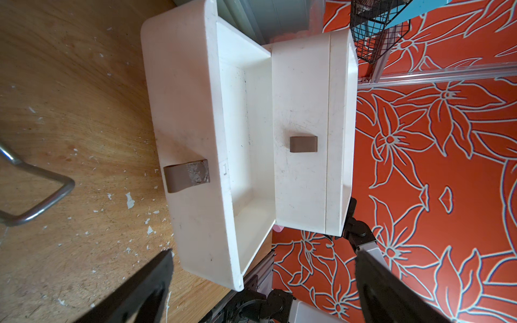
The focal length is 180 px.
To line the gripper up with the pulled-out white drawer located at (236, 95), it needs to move 37 mm to the left.
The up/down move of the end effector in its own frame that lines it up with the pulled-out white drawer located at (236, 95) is 41 mm up.
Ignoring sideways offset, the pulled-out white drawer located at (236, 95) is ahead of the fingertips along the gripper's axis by 225 mm.
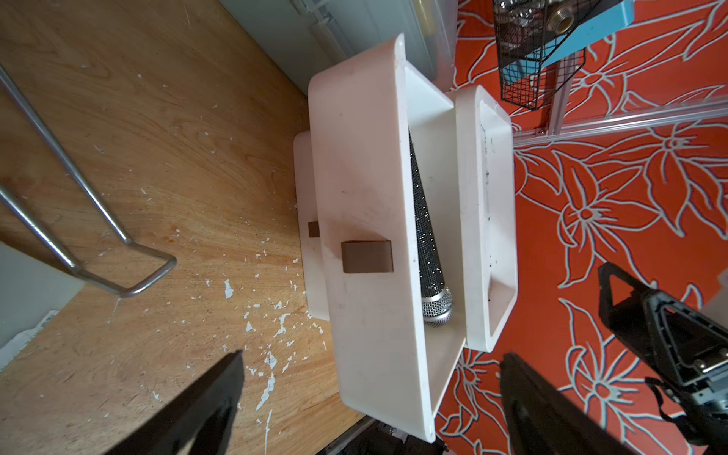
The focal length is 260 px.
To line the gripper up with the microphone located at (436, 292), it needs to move 76 mm to the right.
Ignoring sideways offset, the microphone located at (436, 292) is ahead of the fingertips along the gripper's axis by 153 mm.
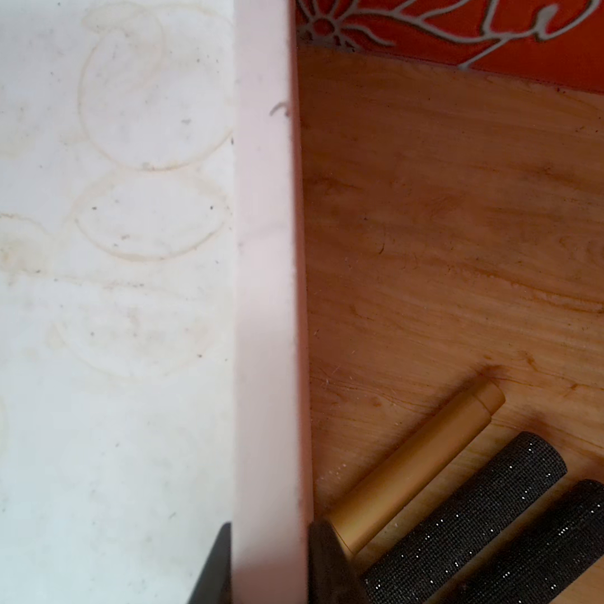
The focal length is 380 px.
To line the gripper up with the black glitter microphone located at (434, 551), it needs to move 124 mm to the right.
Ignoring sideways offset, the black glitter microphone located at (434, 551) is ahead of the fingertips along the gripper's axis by 135 mm.
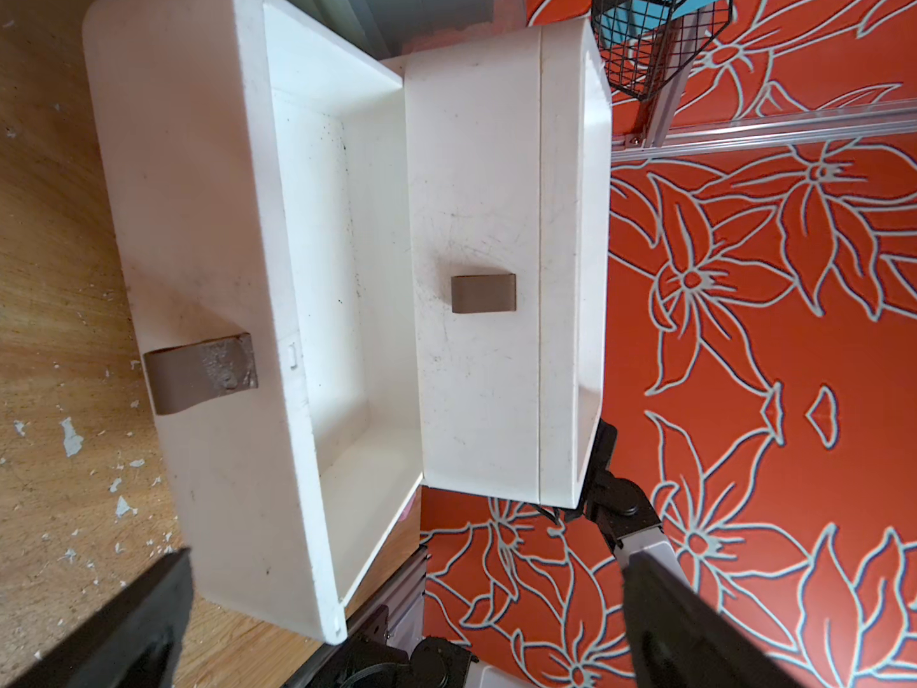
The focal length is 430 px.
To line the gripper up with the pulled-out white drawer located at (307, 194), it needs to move 56 mm to the left.
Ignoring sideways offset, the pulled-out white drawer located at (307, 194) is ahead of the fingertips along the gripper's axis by 207 mm.
